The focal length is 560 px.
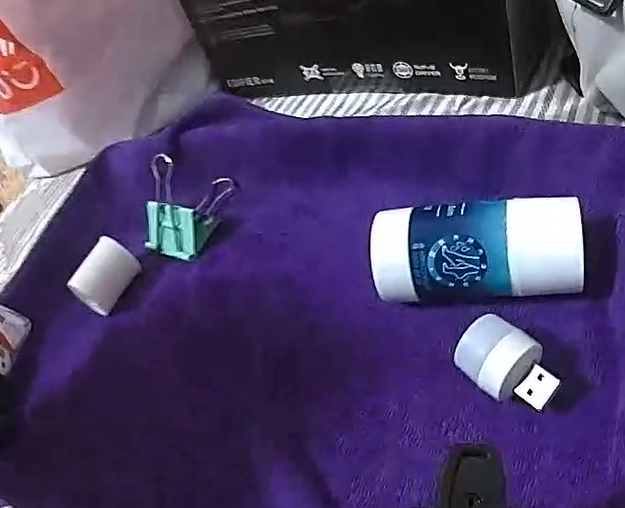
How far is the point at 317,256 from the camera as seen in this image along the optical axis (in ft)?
0.839

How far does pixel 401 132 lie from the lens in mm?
250

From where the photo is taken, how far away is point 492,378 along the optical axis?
0.546 feet

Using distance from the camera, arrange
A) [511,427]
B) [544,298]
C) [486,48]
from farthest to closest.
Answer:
[486,48] > [544,298] > [511,427]

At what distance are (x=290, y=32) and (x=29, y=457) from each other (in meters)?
0.275

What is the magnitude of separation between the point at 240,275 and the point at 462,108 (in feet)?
0.503

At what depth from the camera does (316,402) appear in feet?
0.676

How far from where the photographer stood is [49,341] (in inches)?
11.76

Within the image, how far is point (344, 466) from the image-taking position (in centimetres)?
18.5

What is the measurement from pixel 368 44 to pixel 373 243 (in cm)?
16.6

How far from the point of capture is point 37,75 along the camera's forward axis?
0.337 metres

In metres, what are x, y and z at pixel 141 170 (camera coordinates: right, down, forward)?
(-0.106, -0.054, 0.333)

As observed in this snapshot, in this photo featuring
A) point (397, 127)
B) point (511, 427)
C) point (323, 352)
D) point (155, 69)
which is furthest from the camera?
point (155, 69)

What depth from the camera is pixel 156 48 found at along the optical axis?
371 millimetres

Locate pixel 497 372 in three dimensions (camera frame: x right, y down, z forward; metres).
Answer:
(0.057, 0.037, 0.165)

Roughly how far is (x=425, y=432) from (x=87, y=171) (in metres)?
0.275

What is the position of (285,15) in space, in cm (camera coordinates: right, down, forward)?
(-2.4, -14.6, 32.5)

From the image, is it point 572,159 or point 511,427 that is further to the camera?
point 572,159

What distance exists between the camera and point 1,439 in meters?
0.258

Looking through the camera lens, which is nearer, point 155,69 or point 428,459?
point 428,459

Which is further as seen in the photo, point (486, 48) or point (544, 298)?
point (486, 48)

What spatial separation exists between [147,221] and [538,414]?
24.5cm
